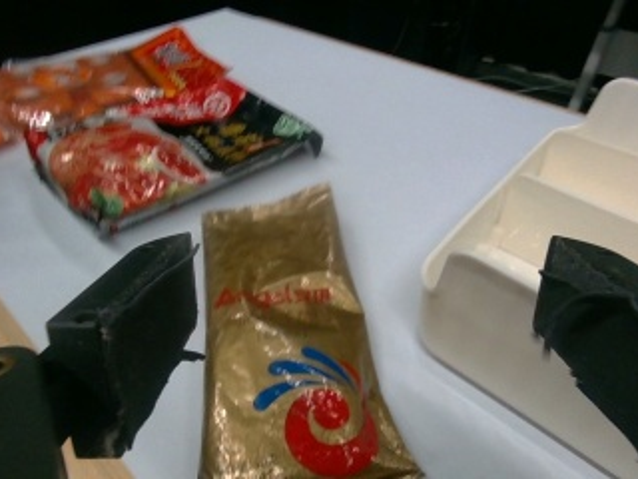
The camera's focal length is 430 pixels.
How far off is the gold packet at (x=294, y=338) from whoever took this picture? -> 8.5 inches or so.
Of the white divided tray at (x=637, y=188) and the spot at pixel (x=345, y=448), which has the smaller depth? -> The spot at pixel (x=345, y=448) is nearer the lens.
what is distance of the spot at pixel (x=619, y=154) to the camera -> Somewhere near 11.3 inches.
The spot at pixel (x=122, y=130) — depth? -> Approximately 13.4 inches.
Find the real distance, not the image one, between the gold packet at (x=294, y=338) and the spot at pixel (x=122, y=130). -> 9.2 inches or so.
whether the spot at pixel (x=40, y=74) is farther from the viewer than the spot at pixel (x=132, y=406)
Write 1 for yes and 0 for no. -> 1
So which is further, the spot at pixel (x=629, y=210) or the spot at pixel (x=345, y=392)? -> That would be the spot at pixel (x=629, y=210).
how far between the white divided tray at (x=637, y=188) and the spot at pixel (x=132, y=406) -> approx 13.0 inches
